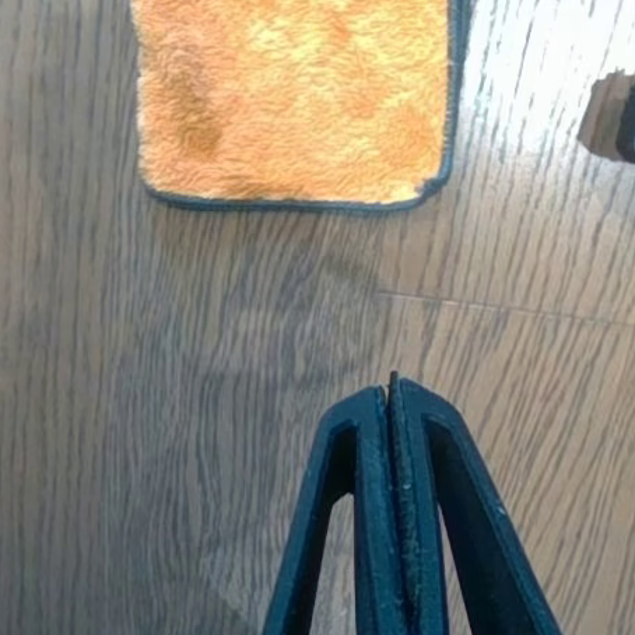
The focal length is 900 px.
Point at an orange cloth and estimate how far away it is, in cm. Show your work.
Pixel: (294, 67)
Opposite edges: (139, 76), (459, 76)
Apparent size = 459 − 139 = 320 px
Real size ≈ 14.0 cm
Depth = focal length × real size ÷ apparent size = 900 × 14.0 ÷ 320 = 39.4 cm
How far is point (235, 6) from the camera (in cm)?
38.3
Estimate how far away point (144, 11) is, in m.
0.386
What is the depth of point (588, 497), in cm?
46.5
